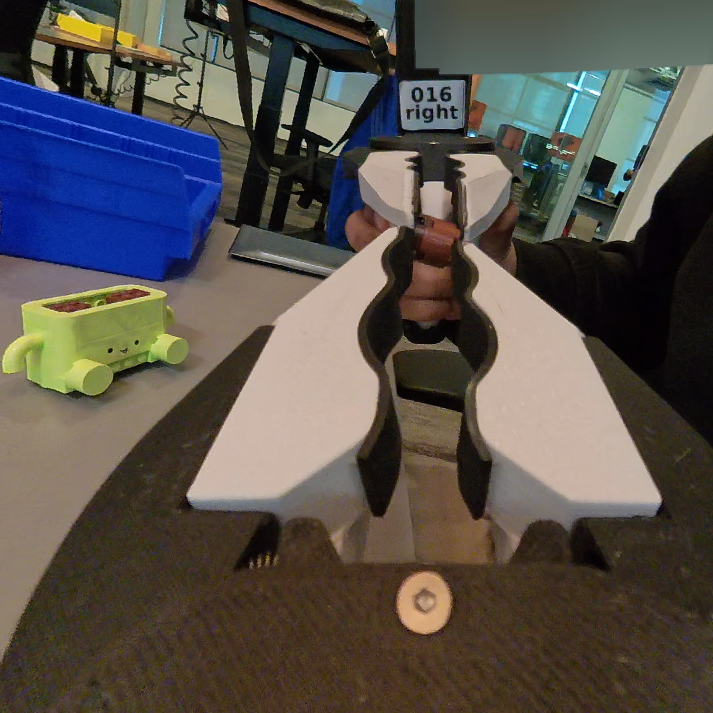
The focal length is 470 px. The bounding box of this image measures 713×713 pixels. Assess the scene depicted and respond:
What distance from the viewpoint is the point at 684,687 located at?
0.149 ft

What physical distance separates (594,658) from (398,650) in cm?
1.9

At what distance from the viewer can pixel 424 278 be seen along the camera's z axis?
0.254m

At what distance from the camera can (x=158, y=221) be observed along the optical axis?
1.276 ft

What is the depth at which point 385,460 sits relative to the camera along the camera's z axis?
0.075m

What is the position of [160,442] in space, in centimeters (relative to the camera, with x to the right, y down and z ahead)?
(-2.9, 1.2, 8.0)

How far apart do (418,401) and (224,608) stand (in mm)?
375

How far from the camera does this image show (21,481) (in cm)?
23.3

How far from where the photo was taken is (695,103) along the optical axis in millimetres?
2258

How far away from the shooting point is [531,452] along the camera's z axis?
70mm

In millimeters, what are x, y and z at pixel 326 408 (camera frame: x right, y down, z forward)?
(-4, 8, 82)

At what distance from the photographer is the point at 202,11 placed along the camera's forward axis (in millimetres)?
1559

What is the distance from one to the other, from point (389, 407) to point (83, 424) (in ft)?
0.761

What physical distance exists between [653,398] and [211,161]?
0.565 meters

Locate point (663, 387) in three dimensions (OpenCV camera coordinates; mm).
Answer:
(170, 17, 240)

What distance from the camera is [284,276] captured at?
508mm
